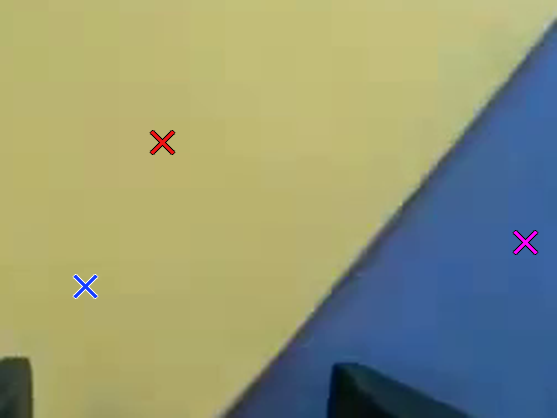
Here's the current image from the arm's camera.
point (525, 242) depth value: 12cm
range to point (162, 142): 14cm
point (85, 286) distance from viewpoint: 13cm
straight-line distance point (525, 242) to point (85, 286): 8cm
